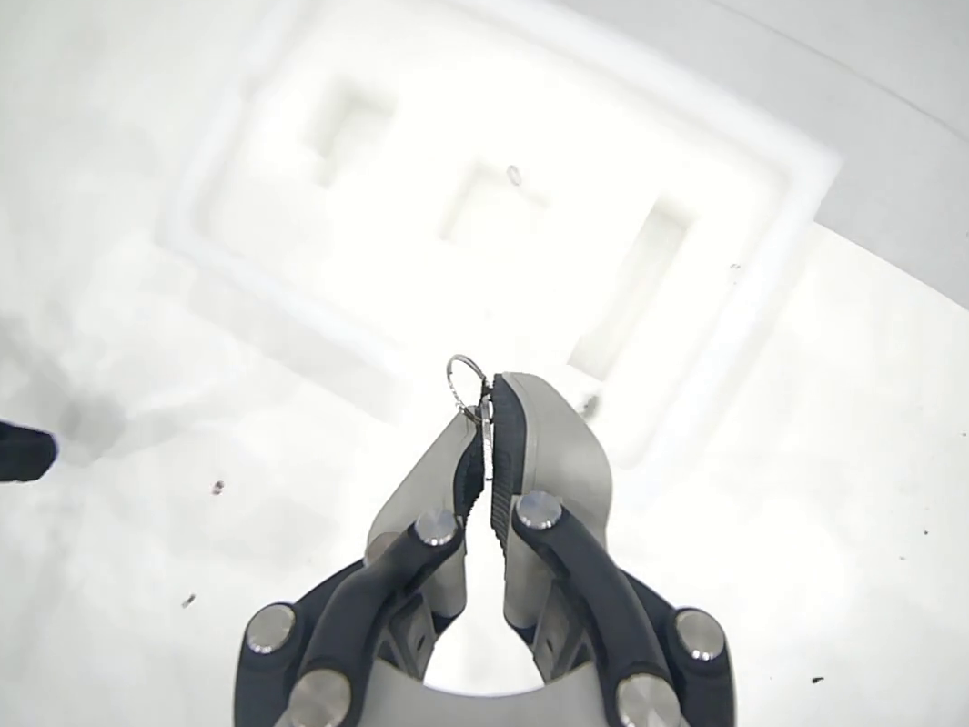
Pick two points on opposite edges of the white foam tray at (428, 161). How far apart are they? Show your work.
Real size ~ 30.2 cm
Edges: (230, 82), (747, 345)
Size in the image = sqrt((747 - 230)**2 + (345 - 82)**2) = 580 px
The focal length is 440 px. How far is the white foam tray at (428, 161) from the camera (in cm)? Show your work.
Depth = focal length * real size / size in the image = 440 * 30.2 / 580 = 22.9 cm
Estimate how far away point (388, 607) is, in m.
0.072
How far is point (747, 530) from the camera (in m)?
0.254
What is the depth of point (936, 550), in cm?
24.6
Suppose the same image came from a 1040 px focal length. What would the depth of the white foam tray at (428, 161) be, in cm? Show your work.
Depth = focal length * real size / size in the image = 1040 * 30.2 / 580 = 54.2 cm
